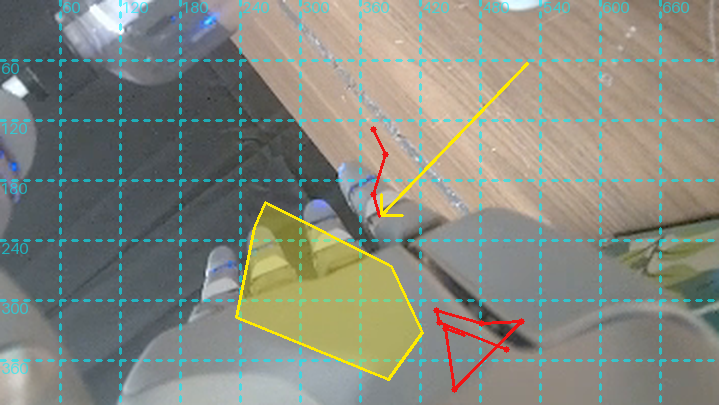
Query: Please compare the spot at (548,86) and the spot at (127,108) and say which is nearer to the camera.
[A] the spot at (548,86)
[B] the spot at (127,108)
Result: [A]
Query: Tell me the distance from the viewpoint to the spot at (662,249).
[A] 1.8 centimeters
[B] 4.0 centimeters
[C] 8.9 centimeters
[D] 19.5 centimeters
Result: [D]
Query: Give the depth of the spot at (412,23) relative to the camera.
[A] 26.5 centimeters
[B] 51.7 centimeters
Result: [A]
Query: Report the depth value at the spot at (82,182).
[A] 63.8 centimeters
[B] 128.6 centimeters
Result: [A]
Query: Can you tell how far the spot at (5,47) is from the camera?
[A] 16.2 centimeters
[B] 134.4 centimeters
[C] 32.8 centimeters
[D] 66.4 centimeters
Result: [D]
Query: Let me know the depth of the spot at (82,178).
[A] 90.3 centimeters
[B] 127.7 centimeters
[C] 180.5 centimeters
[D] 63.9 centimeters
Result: [D]
